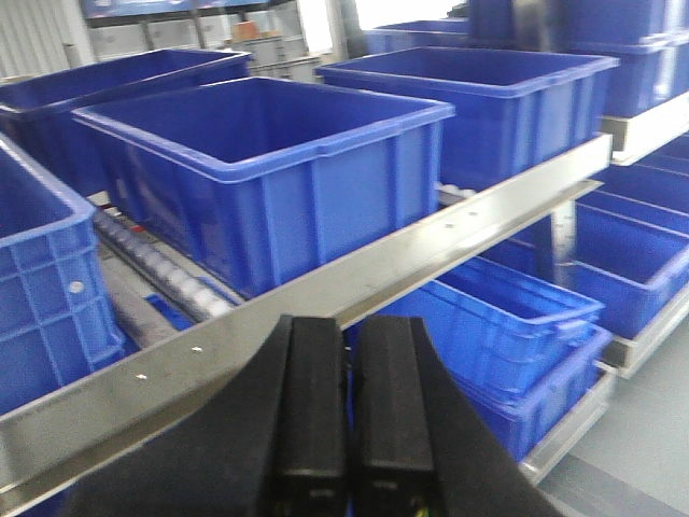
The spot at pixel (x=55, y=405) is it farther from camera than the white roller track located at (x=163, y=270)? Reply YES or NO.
NO
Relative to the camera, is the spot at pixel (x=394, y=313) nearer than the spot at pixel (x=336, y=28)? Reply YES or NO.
YES
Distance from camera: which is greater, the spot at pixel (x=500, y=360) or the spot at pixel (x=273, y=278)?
spot at pixel (x=500, y=360)
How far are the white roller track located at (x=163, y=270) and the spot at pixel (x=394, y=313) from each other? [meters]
0.521
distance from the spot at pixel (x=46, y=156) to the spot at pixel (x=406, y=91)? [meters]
0.655
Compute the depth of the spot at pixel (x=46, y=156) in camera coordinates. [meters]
0.959
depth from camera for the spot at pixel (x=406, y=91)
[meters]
0.970
